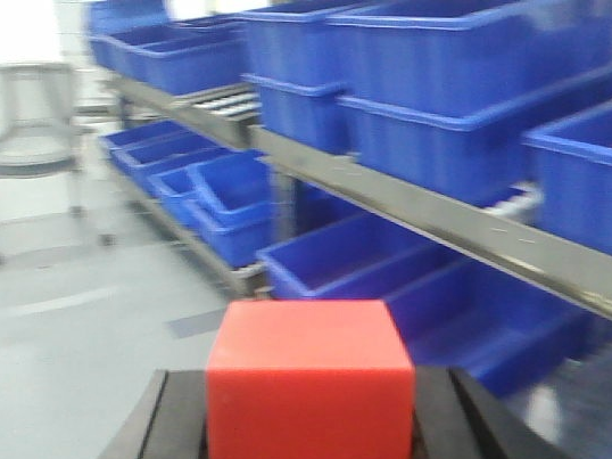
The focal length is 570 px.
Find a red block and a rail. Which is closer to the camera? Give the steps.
Red block: pixel (309, 421), depth: about 9.3 cm
Rail: pixel (444, 222), depth: about 108.2 cm
Compare the depths: 9.3 < 108.2
Closer to the camera: red block
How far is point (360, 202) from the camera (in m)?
1.281
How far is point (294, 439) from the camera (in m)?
0.094
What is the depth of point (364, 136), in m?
1.226
